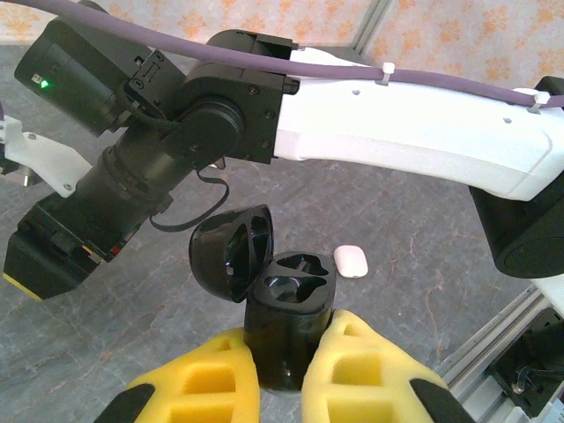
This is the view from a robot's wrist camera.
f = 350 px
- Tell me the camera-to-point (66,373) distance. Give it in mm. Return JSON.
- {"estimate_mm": 309}
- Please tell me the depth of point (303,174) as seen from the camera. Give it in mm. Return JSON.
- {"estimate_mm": 569}
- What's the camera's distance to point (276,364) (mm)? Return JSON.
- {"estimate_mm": 78}
